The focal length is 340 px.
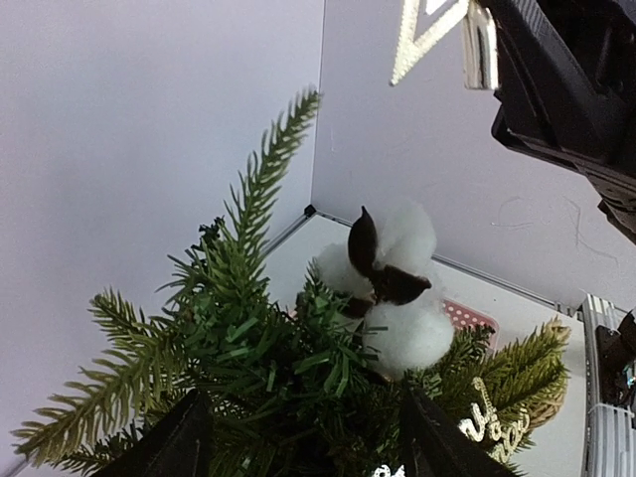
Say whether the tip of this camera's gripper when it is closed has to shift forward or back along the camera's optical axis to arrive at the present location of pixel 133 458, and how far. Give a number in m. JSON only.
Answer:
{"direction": "back", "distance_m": 0.039}

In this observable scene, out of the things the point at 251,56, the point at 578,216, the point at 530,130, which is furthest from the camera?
the point at 578,216

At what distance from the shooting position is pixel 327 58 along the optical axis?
0.67 m

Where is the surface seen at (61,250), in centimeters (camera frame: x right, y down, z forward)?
(-29.1, 2.1, 32.5)

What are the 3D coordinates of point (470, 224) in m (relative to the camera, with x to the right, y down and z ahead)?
(0.356, -0.019, 0.689)

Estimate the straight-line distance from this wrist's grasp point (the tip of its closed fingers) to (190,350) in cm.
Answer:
4.1

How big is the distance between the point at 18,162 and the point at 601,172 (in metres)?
0.42

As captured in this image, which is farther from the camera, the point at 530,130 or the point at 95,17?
the point at 95,17

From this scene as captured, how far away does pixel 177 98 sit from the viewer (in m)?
0.41

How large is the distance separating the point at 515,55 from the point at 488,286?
0.68 meters

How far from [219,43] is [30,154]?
298 mm

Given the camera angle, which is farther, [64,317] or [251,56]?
[251,56]

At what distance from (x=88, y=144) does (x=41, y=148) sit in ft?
0.20

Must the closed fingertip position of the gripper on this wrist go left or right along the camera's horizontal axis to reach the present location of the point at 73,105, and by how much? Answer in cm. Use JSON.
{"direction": "left", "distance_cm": 25.0}

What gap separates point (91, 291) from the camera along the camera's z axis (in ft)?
1.25

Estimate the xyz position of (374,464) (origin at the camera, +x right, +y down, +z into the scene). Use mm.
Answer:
(22, 78, 95)

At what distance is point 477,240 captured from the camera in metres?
0.70

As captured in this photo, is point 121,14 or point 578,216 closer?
point 121,14

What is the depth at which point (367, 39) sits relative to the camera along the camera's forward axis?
0.60 m

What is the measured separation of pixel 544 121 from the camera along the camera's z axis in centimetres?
9.0

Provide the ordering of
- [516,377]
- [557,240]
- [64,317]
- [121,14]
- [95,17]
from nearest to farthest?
1. [516,377]
2. [95,17]
3. [121,14]
4. [64,317]
5. [557,240]

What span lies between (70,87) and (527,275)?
0.89 m

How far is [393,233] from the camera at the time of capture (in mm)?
139

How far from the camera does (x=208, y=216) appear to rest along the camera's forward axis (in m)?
0.55

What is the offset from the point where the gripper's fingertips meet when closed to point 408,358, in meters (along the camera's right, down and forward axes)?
(0.034, -0.011, 0.012)

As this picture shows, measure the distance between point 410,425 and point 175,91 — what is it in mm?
445

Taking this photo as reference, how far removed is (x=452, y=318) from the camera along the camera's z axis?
516 millimetres
